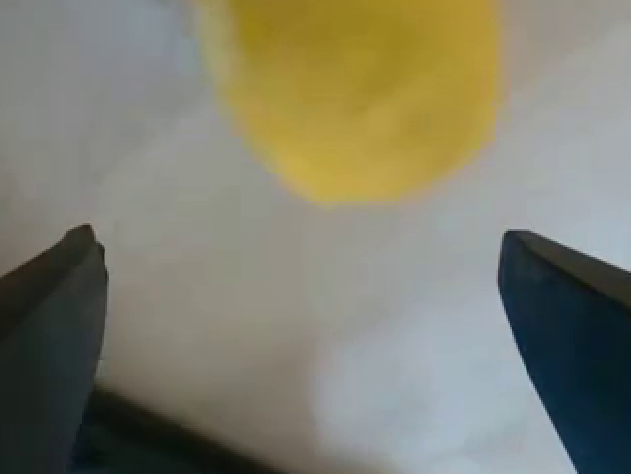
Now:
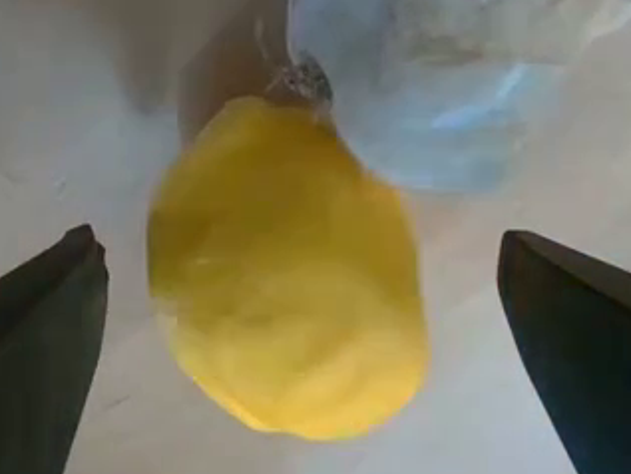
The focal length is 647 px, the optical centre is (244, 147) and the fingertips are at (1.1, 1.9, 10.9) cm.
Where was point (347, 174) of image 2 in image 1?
out of view
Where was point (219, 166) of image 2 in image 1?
out of view
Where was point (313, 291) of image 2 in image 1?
[382, 27]
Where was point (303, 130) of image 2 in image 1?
out of view
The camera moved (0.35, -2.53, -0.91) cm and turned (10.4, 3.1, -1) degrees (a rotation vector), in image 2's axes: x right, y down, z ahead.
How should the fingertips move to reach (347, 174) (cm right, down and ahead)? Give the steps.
Same point in image 1: out of view, so can't triangulate
Depth: about 10.5 cm
Right of the camera = (x - centre x) * depth / focal length = (347 - 244) * 10.5 / 647 = 1.7 cm
Down from the camera = (y - centre y) * depth / focal length = (174 - 147) * 10.5 / 647 = 0.4 cm
Offset = (right, down, depth) - fingertips = (1.7, 0.4, 10.5) - (1.1, 1.9, 10.9) = (0.6, -1.5, -0.4) cm
Between the fingers? maybe
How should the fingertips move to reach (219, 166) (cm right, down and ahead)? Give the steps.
Same point in image 1: out of view, so can't triangulate
Depth: about 10.5 cm
Right of the camera = (x - centre x) * depth / focal length = (219 - 244) * 10.5 / 647 = -0.4 cm
Down from the camera = (y - centre y) * depth / focal length = (166 - 147) * 10.5 / 647 = 0.3 cm
Offset = (right, down, depth) - fingertips = (-0.4, 0.3, 10.5) - (1.1, 1.9, 10.9) = (-1.5, -1.6, -0.4) cm
Between the fingers? maybe
